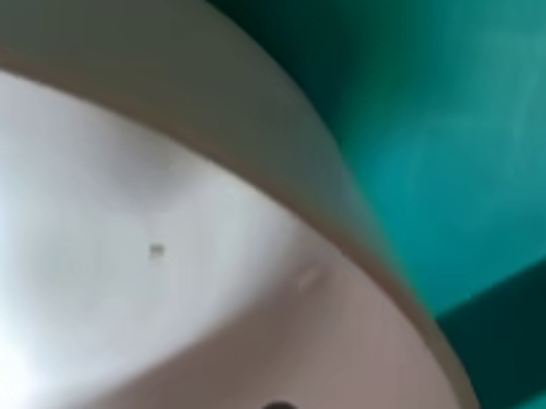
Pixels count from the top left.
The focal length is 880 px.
camera distance: the surface at (x=22, y=321) less than the surface at (x=474, y=60)? (yes/no)
No.
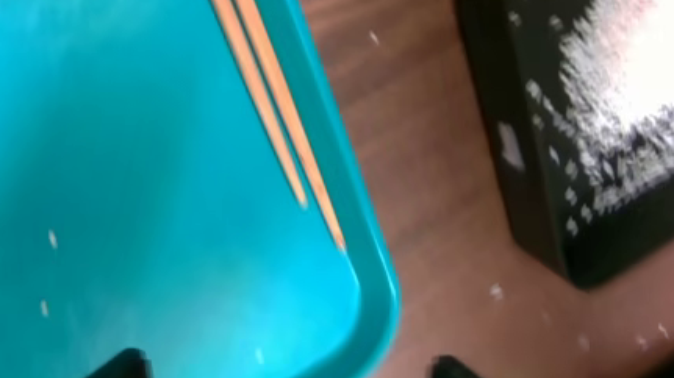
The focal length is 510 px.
camera distance: the surface at (x=607, y=246) less than the surface at (x=238, y=291)? (yes/no)
No.
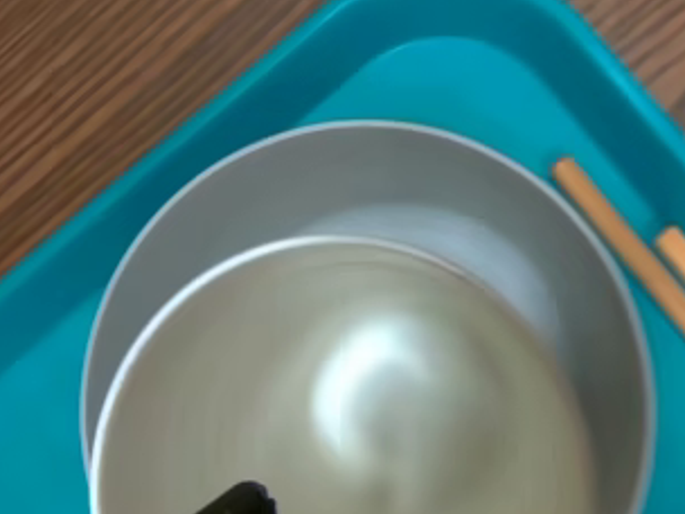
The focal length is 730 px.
camera distance: the surface at (x=305, y=14) less than the surface at (x=431, y=420)? (yes/no)
No.
